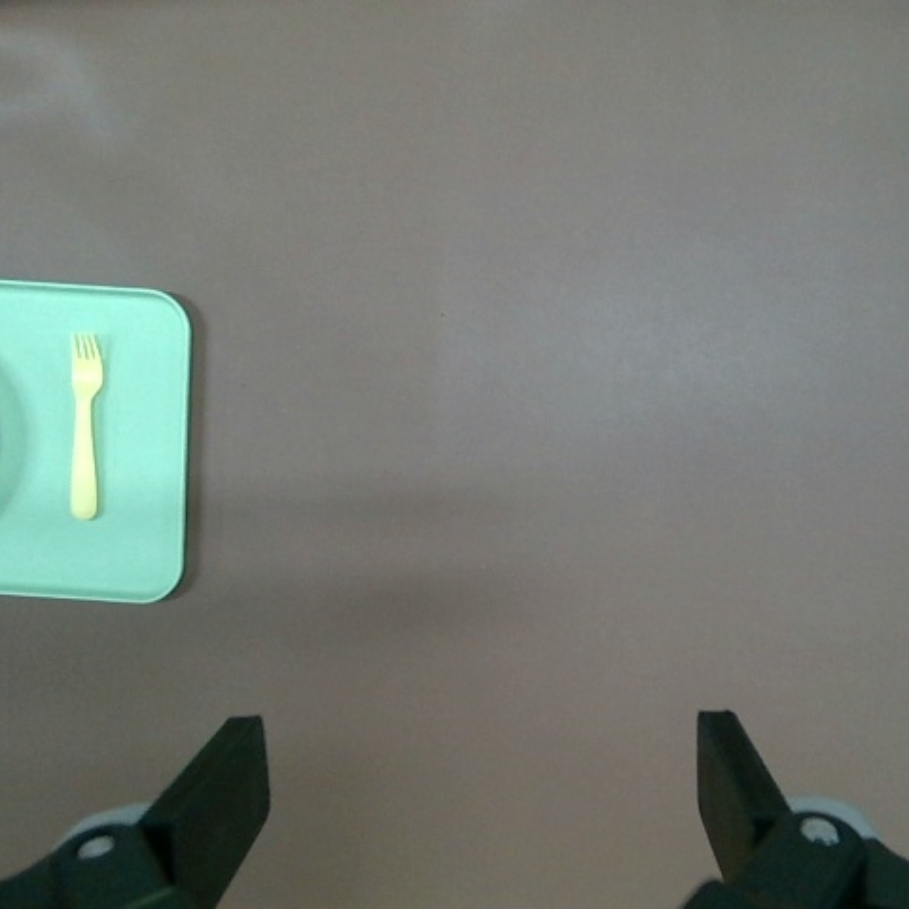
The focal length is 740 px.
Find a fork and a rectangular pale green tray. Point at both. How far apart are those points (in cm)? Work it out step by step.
Fork: pixel (86, 355), depth ≈ 61.4 cm
Rectangular pale green tray: pixel (16, 540), depth ≈ 62.6 cm
Difference across the image ≈ 17.2 cm
Depth difference = 62.6 - 61.4 = 1.2 cm
Total distance = sqrt(difference across the image^2 + depth difference^2) = sqrt(17.2^2 + 1.2^2) = 17.2 cm
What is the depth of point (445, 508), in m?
0.626
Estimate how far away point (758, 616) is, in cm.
63.1
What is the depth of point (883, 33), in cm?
59.7
